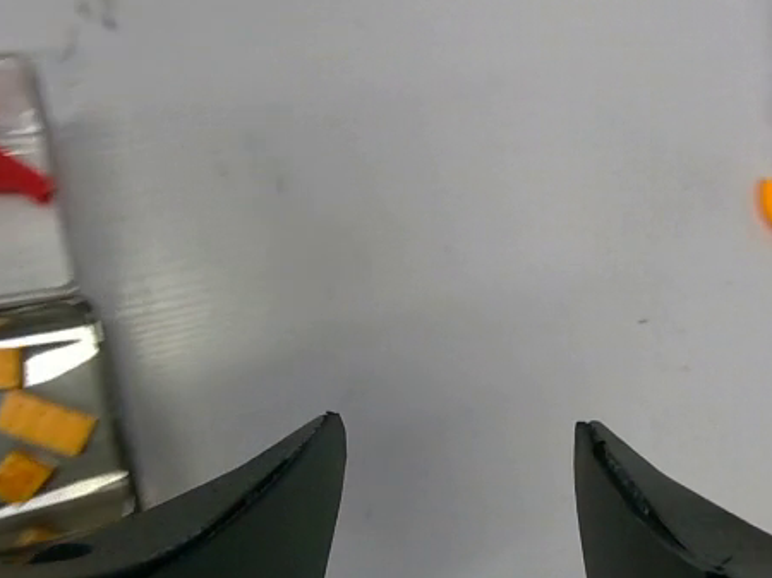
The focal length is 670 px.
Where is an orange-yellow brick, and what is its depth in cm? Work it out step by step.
Pixel: (45, 424)
Endpoints: (36, 443), (51, 401)
Size in the image = √((51 − 36)² + (443 − 401)²) = 45 px
Physical size ≈ 1.7 cm
Distance from the camera = focal length × physical size ÷ size in the image = 670 × 1.7 ÷ 45 = 25.3 cm
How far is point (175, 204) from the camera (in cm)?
29.4
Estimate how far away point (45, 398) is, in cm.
26.8
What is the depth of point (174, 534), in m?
0.08
